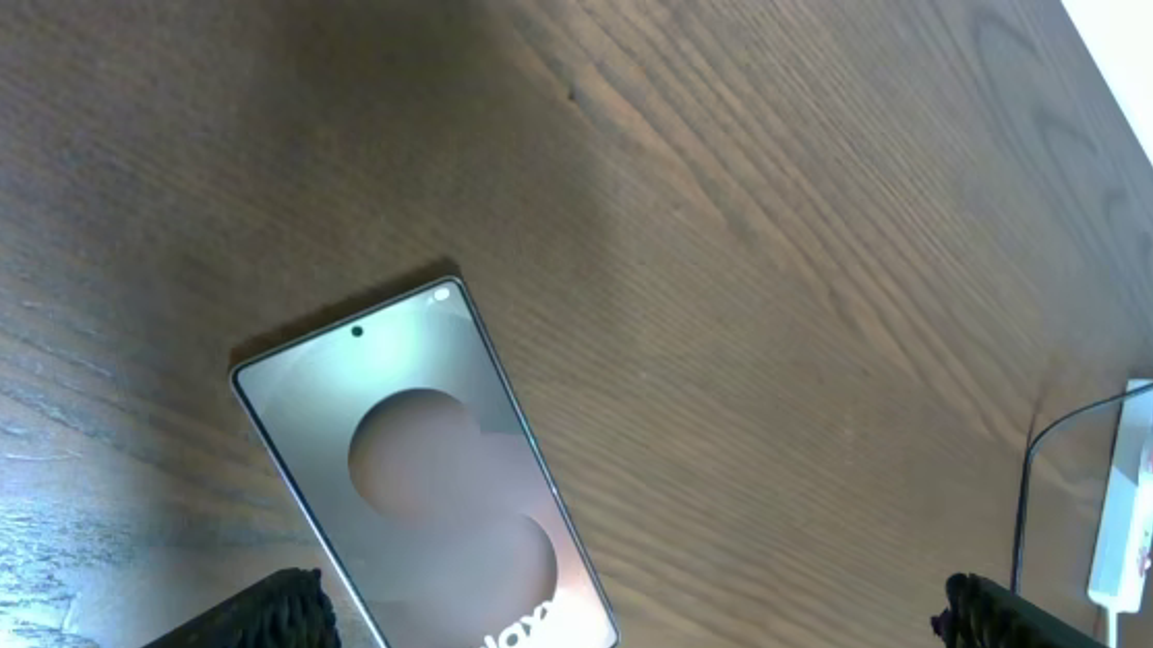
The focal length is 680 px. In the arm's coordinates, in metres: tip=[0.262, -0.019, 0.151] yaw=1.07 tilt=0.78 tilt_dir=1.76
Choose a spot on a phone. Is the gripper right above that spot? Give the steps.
Phone: at (381, 402)
Spot straight below the gripper: (358, 479)
Error right in the image ~ 0.007 m
Error up in the image ~ 0.025 m
Image right, in the arm's axes = (cos(yaw), sin(yaw)) = (cos(1.07), sin(1.07)) = (0.480, 0.877)
Image up, in the arm's axes = (-sin(yaw), cos(yaw)) = (-0.877, 0.480)
Move = error right * image right + error up * image up = 0.007 * (0.480, 0.877) + 0.025 * (-0.877, 0.480) = (-0.019, 0.018) m
Goal = tip + move = (0.262, -0.019) + (-0.019, 0.018) = (0.243, -0.001) m
Length of the move = sqrt((-0.019)**2 + 0.018**2) = 0.026 m
Lined up (within 0.02 m)? 0.026 >= 0.02, so no
